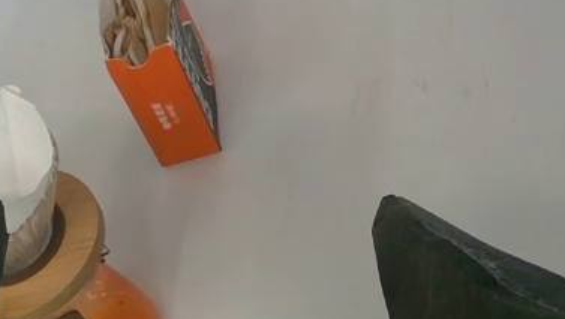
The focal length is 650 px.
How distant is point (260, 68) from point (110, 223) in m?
0.205

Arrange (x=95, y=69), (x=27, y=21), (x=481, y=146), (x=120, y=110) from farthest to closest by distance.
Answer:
1. (x=27, y=21)
2. (x=95, y=69)
3. (x=120, y=110)
4. (x=481, y=146)

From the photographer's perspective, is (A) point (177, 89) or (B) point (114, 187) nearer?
(A) point (177, 89)

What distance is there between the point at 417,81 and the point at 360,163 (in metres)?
0.100

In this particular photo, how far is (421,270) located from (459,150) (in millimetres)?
413

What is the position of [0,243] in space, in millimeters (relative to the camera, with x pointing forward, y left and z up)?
(137, 62, -19)

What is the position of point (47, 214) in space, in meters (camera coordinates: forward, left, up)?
(0.312, 0.118, -0.028)

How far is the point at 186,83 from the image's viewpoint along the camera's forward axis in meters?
0.478

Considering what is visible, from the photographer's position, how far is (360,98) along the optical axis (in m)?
0.569

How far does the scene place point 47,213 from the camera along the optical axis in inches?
12.20

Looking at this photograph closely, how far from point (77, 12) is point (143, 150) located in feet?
0.807

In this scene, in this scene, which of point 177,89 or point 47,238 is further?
point 177,89

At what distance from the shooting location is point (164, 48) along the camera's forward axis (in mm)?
448

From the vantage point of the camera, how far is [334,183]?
0.517m

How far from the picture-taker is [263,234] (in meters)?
0.496

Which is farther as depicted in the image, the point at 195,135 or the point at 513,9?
the point at 513,9

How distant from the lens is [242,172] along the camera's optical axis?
535mm

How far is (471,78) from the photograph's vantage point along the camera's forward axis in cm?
56.5

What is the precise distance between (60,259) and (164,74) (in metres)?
0.179

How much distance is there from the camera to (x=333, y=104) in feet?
1.867

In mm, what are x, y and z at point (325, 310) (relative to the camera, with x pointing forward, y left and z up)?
(451, -28, -102)

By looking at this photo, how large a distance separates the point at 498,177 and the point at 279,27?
25.8 cm

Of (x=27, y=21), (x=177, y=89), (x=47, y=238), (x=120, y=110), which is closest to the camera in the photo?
(x=47, y=238)
